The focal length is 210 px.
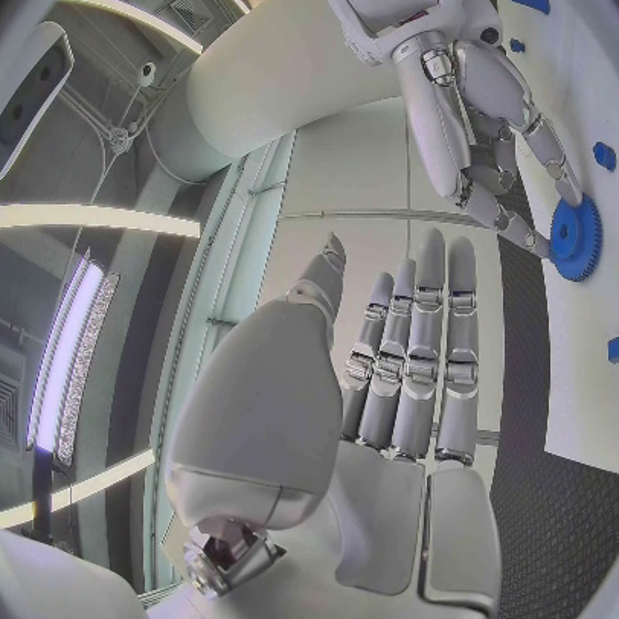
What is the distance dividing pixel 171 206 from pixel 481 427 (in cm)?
250.7

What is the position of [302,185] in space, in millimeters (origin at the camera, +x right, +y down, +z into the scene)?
(-54, -728, 1414)

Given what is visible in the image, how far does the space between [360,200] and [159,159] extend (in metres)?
1.678

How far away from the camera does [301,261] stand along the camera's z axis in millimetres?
1252

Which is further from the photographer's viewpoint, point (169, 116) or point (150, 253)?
point (150, 253)

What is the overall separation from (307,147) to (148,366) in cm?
199.1

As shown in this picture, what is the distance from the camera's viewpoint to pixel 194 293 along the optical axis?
1.489 meters

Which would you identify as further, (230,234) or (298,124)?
(230,234)

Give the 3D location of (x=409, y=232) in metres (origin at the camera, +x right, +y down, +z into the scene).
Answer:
(0.537, -0.340, 1.015)

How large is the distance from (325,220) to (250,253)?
2.077ft

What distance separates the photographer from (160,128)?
3.948 ft

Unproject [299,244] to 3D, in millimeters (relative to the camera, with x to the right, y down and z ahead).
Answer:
(-65, -334, 1301)

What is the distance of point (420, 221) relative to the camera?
1.001 m

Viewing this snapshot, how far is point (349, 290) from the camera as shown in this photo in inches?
42.45

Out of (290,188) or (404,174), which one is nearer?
(404,174)

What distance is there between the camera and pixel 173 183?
1.504 meters

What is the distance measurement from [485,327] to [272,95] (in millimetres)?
1636

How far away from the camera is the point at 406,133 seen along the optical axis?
1.147 metres

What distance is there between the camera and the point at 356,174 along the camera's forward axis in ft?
4.062

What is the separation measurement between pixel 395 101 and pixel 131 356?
2.772m

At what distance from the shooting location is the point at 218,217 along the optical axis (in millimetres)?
1536
